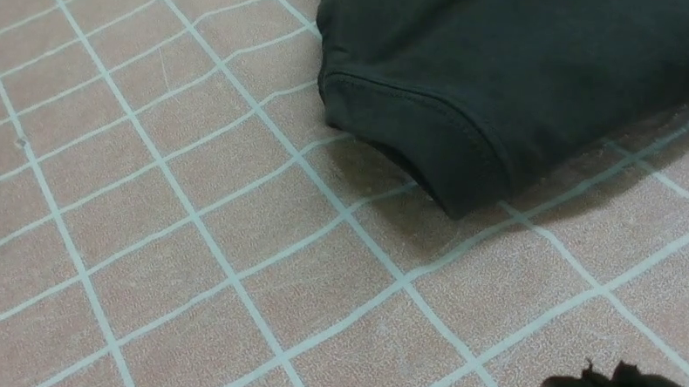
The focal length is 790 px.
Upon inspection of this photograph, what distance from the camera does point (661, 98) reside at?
0.928ft

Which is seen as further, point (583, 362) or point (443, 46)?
point (443, 46)

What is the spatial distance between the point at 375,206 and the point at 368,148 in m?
0.03

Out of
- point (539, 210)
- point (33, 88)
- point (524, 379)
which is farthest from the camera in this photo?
point (33, 88)

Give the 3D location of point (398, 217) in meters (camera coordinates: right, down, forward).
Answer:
(0.019, 0.009, 0.286)

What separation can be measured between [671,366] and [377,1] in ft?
0.60

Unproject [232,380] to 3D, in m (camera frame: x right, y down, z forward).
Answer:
(-0.036, 0.061, 0.252)

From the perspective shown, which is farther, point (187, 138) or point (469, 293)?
point (187, 138)

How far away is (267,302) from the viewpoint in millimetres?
272

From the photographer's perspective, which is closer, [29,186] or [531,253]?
[531,253]

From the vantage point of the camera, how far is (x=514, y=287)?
257 mm

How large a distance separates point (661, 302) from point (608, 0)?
0.12 meters

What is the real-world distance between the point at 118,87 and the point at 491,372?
0.760 ft

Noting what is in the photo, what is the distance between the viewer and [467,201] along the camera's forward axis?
268 mm

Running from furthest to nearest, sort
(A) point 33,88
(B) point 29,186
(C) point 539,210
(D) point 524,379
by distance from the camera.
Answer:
(A) point 33,88 > (B) point 29,186 > (C) point 539,210 > (D) point 524,379

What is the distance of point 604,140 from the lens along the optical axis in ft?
0.97

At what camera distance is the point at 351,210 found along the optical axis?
29.3 cm

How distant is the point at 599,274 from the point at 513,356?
0.04m

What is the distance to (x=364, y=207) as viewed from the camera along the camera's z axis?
293 mm

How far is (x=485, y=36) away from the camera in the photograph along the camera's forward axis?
0.985ft

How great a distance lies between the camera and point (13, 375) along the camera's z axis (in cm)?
26.9

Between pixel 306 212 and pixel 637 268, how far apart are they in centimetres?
11.7

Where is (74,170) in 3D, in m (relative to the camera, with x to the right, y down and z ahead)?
(-0.118, -0.010, 0.341)
